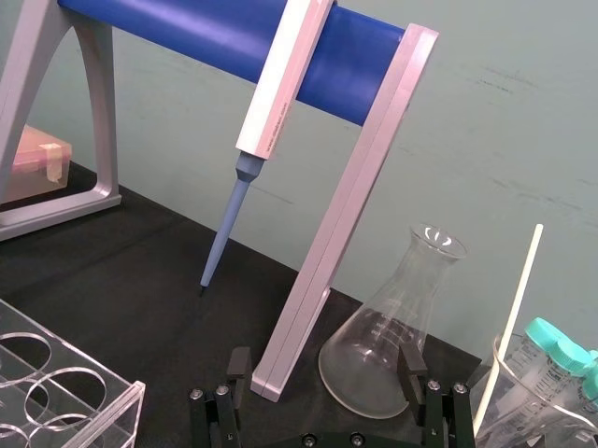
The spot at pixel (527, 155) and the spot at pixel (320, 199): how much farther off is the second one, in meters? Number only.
0.138
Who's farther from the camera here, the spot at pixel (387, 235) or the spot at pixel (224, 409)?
spot at pixel (387, 235)
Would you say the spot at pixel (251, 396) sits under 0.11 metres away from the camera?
No.
